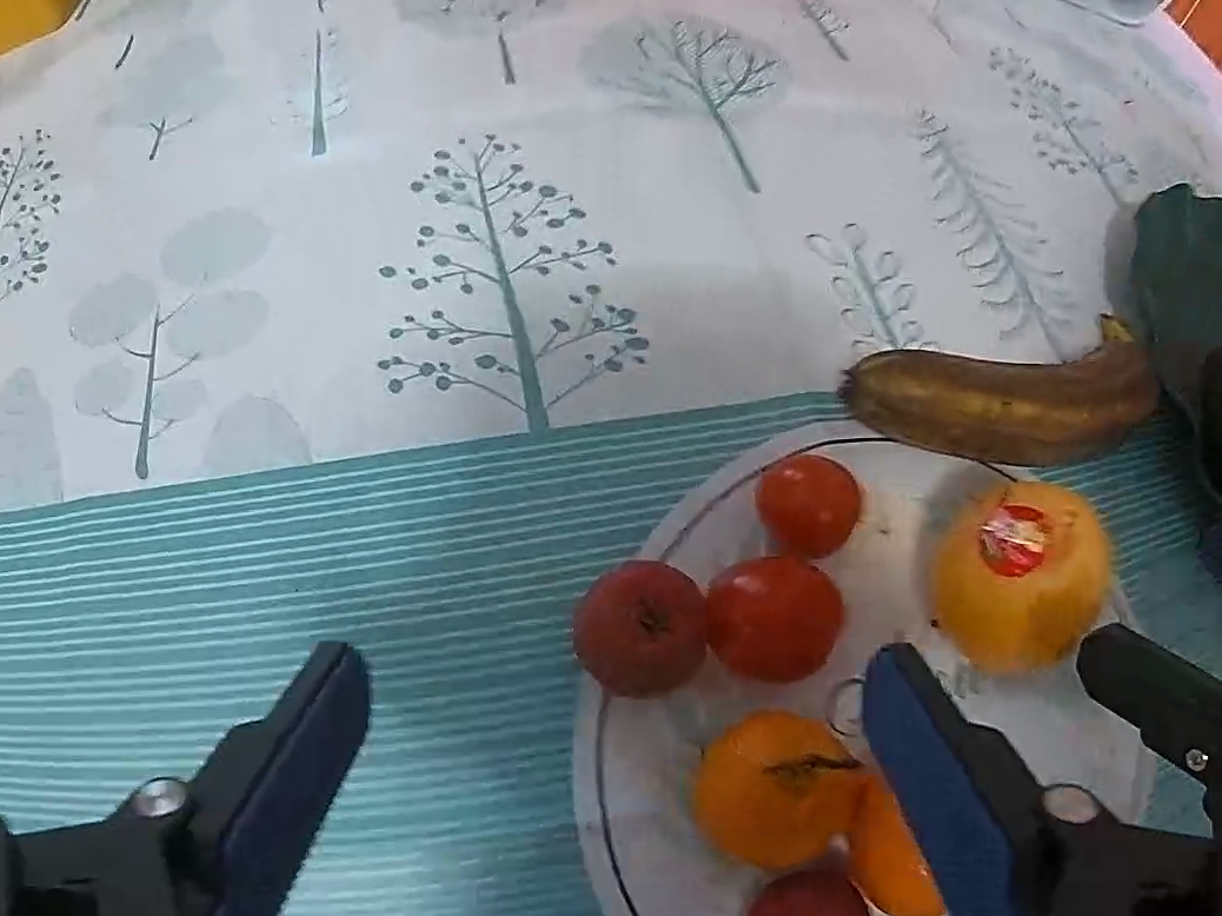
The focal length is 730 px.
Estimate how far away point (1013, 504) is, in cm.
17.1
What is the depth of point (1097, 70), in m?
0.361
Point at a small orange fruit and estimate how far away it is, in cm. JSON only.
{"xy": [777, 787], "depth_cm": 14.8}
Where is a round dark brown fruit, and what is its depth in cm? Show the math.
Pixel: (641, 643)
Edge pixels: (634, 560), (643, 695)
Size in pixels = sqrt((643 - 634)**2 + (695 - 560)**2) = 135 px
Actual size ~ 3.3 cm
Distance = focal length * actual size / size in pixels = 730 * 3.3 / 135 = 17.8 cm
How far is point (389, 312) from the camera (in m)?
0.224
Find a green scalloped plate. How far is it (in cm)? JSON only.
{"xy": [1215, 281], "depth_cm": 27.4}
